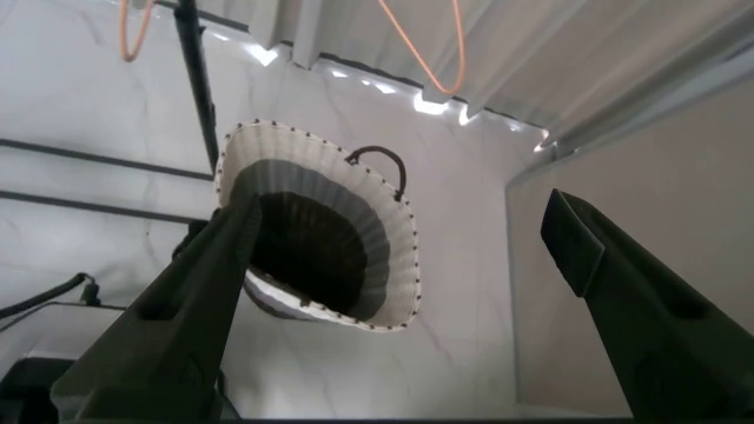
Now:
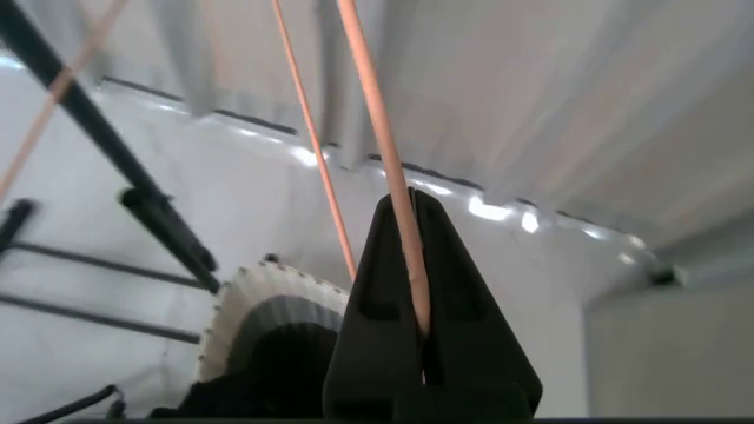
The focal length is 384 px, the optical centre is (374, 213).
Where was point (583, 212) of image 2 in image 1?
[505, 108]
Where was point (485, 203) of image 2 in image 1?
[425, 100]
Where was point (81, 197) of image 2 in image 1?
[22, 88]
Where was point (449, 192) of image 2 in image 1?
[394, 91]
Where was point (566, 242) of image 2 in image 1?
[491, 134]
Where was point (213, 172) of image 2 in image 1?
[167, 66]
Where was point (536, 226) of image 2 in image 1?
[467, 120]
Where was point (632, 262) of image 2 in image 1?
[541, 149]
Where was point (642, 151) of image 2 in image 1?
[553, 47]
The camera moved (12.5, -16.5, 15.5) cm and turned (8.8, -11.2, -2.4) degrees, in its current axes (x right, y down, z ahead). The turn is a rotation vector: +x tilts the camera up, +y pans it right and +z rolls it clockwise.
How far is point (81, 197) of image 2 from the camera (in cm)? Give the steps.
Match in image 1: (22, 88)
Lens distortion: small
With the camera's turn undone = (22, 88) rotated by (-8.8, 11.2, 2.4) degrees = (153, 152)
Disparity in x = 153 - 81 = 72 px
Pixels from centre = 153 - 374 = -221 px
Depth = (focal length · move right - pixels from centre · move ahead) / disparity = (384 · 12.5 - (-221) · 15.5) / 72 = (4800 - (-3425.5)) / 72 = 8225.5 / 72 = 114.2 cm
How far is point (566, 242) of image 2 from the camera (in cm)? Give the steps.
Match in image 1: (491, 134)
Lens distortion: small
With the camera's turn undone = (491, 134) rotated by (-8.8, 11.2, 2.4) degrees = (578, 197)
Disparity in y = 197 - 242 = -45 px
Pixels from centre = 197 - 213 = -16 px
Depth = (focal length · move down - pixels from centre · move ahead) / disparity = (384 · (-16.5) - (-16) · 15.5) / (-45) = (-6336 - (-248)) / (-45) = -6088 / (-45) = 135.3 cm
